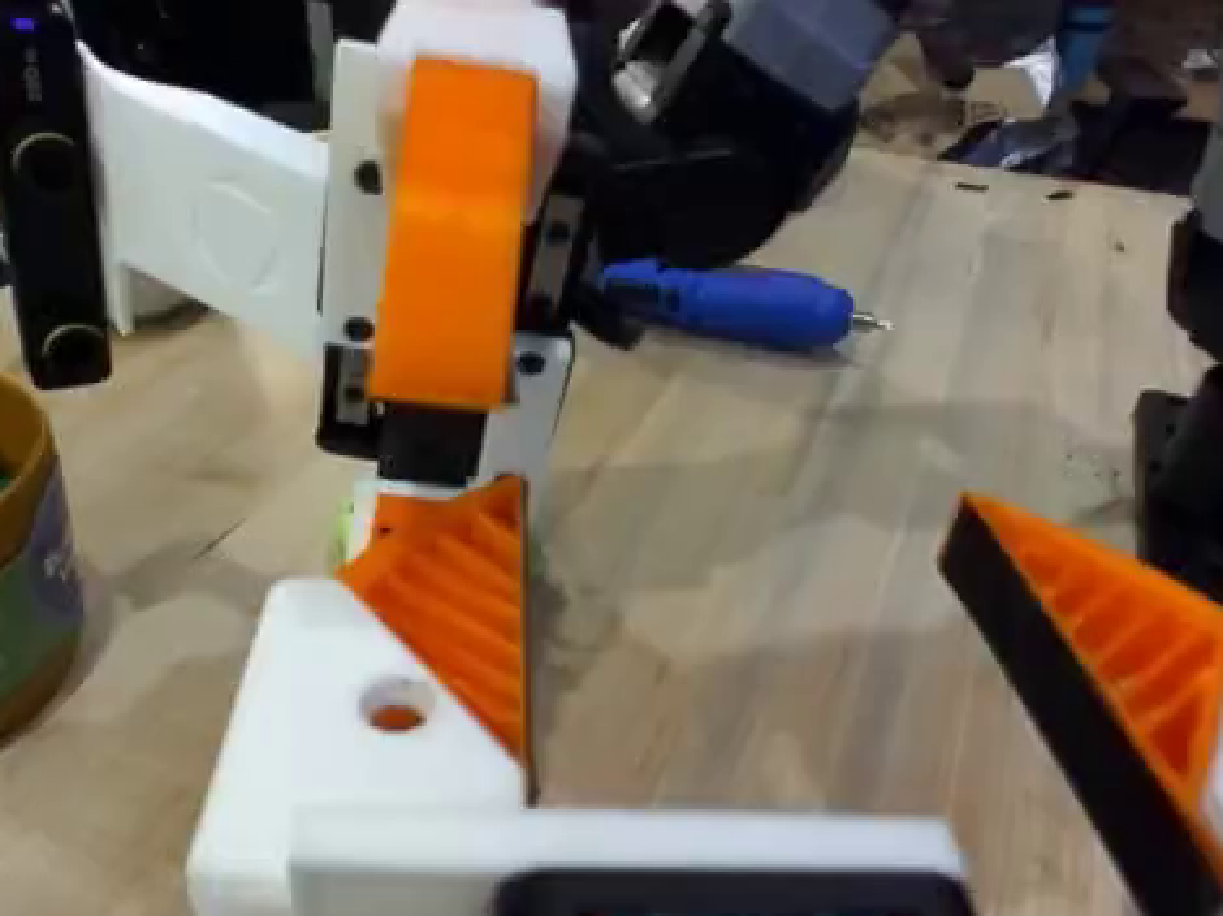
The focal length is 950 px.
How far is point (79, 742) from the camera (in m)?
0.347
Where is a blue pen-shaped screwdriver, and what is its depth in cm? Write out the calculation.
Location: (784, 310)
Edge pixels: (742, 341), (749, 268)
Apparent size = √((749 − 742)² + (341 − 268)²) = 73 px
Physical size ≈ 4.3 cm
Distance from the camera = focal length × physical size ÷ apparent size = 950 × 4.3 ÷ 73 = 56.0 cm
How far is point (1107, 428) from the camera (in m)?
0.519
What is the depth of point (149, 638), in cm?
38.9
